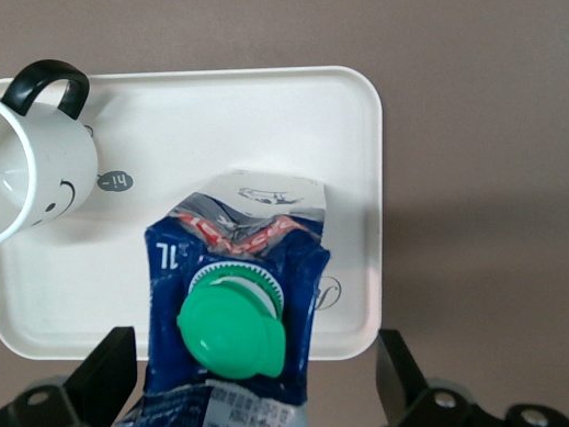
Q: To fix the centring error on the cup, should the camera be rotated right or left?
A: Left.
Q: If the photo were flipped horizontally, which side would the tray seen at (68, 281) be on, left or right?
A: Right.
